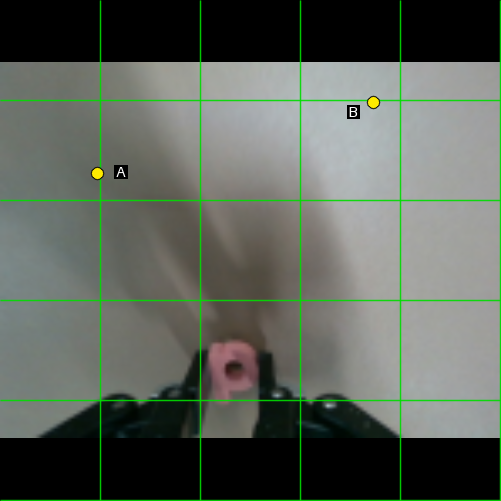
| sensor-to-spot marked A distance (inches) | 5.6 |
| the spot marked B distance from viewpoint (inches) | 5.0 |
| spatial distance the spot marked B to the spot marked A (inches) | 5.0 |
